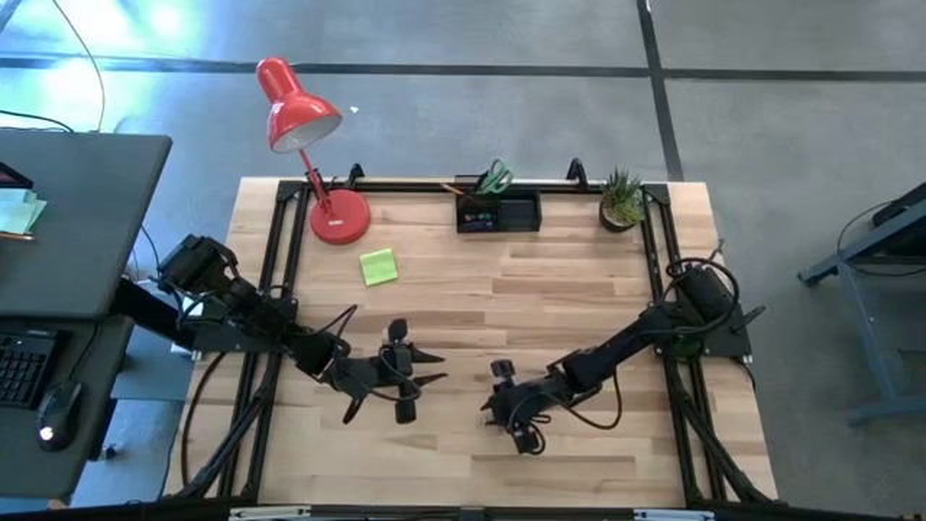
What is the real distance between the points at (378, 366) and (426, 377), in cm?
9.4
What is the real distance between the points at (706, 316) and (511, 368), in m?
0.395
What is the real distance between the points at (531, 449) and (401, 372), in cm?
29.4
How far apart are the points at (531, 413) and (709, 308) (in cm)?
32.3
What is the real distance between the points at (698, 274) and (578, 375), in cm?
26.0
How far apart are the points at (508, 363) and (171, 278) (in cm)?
60.7
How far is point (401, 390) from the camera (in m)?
0.842
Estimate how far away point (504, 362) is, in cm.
92.5
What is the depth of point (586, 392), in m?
0.793
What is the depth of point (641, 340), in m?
0.697
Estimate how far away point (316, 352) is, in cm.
77.8
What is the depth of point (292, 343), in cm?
74.8
